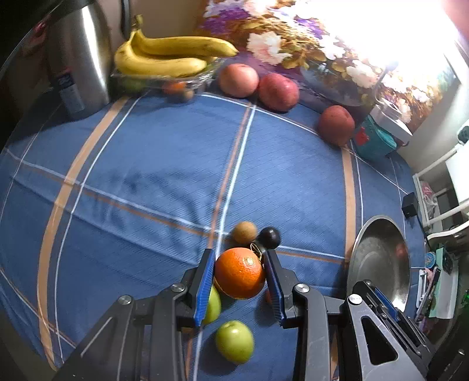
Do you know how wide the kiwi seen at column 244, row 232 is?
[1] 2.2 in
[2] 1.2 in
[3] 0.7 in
2
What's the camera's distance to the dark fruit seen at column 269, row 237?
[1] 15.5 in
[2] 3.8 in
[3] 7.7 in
3
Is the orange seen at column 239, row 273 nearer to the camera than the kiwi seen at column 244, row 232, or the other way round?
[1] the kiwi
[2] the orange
2
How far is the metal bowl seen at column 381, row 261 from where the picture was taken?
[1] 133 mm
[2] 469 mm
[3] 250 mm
3
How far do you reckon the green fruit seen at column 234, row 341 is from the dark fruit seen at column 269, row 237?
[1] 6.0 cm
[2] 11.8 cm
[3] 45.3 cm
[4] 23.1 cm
2
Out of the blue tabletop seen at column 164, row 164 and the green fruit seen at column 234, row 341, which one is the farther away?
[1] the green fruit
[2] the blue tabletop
2
